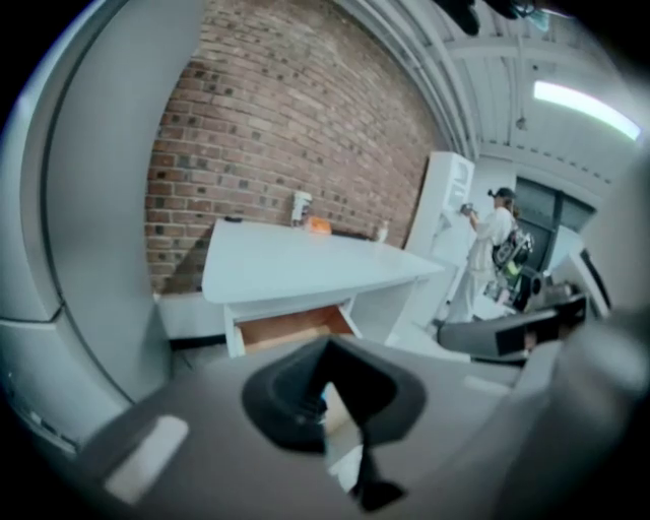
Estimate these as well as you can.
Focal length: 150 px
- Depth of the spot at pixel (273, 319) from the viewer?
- ~30.7 centimetres
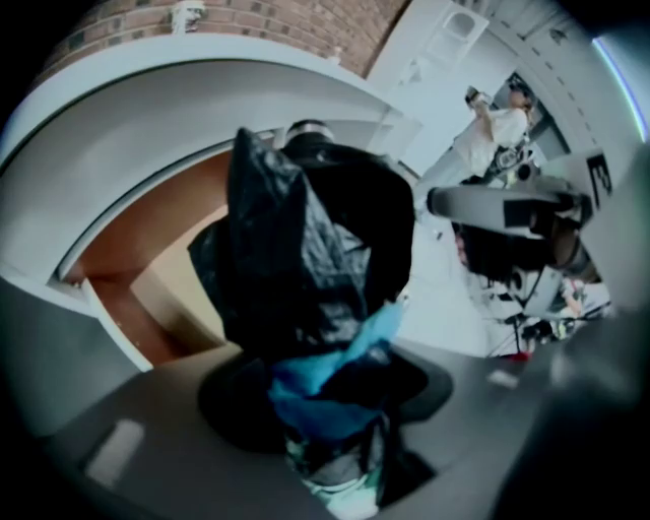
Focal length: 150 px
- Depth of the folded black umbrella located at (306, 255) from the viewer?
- ~5.3 centimetres
